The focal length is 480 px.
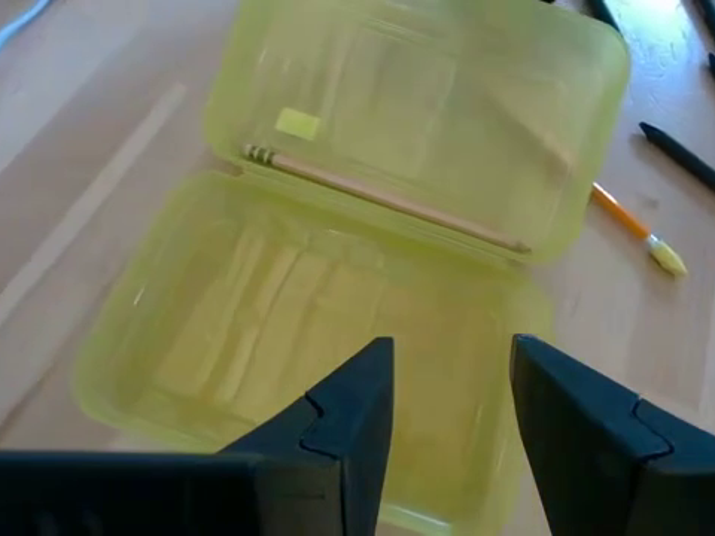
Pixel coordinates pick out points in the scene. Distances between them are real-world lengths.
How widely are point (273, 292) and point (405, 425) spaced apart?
103 mm

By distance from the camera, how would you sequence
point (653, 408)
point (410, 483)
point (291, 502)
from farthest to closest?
point (410, 483) > point (653, 408) > point (291, 502)

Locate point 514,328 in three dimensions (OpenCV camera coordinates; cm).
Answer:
(9.2, 3.5, 27.6)

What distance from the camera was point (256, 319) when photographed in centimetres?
26.9

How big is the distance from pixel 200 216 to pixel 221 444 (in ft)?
0.427

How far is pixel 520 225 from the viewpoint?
0.299 m

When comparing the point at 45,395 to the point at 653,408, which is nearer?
the point at 653,408

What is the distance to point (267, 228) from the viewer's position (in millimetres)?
292

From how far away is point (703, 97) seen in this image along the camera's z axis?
359mm

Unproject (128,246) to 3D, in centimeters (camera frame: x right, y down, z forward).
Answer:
(-12.9, -1.2, 28.2)

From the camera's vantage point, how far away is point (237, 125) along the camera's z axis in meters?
0.309

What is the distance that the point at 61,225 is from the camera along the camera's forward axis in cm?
28.5

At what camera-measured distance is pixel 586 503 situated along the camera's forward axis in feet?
0.222

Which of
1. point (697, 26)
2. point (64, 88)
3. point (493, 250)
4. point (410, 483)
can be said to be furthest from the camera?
point (697, 26)

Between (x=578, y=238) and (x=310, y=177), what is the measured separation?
0.176 metres

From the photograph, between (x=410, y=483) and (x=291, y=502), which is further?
(x=410, y=483)

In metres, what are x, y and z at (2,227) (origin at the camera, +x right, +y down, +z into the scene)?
(-0.197, -0.023, 0.282)

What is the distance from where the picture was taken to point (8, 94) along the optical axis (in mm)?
318

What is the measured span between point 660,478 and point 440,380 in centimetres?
21.7

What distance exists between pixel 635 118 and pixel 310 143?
243mm

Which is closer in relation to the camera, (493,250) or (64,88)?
(493,250)

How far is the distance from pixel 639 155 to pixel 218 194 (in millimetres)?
291

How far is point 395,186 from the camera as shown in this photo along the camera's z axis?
0.303m
